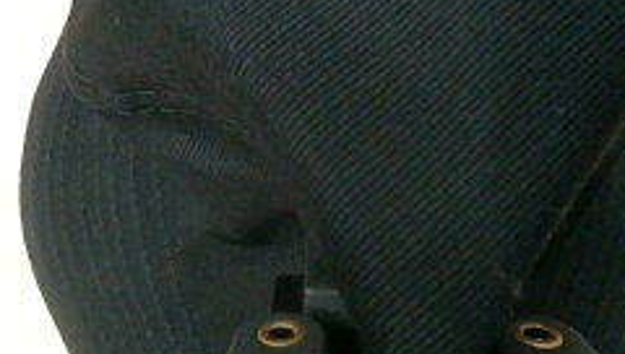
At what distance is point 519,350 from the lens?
0.072 meters

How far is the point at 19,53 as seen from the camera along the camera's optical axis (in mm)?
299

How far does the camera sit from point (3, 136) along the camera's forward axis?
11.45 inches

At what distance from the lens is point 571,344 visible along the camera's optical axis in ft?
0.239

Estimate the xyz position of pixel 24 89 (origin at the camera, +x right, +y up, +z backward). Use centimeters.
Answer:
(-14.7, 4.4, -29.5)

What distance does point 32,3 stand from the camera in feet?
0.995

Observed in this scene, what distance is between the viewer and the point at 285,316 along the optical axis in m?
0.081

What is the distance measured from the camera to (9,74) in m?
0.297

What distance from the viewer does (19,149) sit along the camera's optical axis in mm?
289

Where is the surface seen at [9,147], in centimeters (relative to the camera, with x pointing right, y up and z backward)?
(-15.3, 1.5, -29.0)

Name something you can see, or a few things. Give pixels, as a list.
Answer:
- crown fabric (420, 300)
